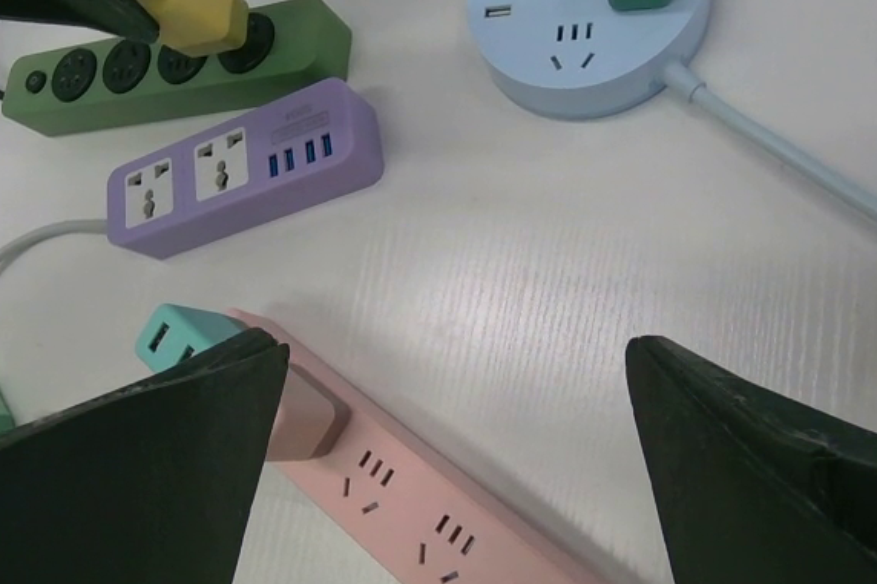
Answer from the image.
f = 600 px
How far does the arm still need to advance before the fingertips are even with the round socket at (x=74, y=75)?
Approximately 25.0cm.

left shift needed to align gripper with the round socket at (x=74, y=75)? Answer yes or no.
Yes.

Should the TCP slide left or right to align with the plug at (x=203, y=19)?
Left.

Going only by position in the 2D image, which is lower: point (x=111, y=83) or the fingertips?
The fingertips.

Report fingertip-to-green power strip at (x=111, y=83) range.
Approximately 32.3cm.

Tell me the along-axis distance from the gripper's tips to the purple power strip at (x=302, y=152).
Approximately 15.1cm.

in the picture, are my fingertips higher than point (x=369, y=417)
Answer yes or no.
Yes.

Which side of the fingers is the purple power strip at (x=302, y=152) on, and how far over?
7.7cm to the left.

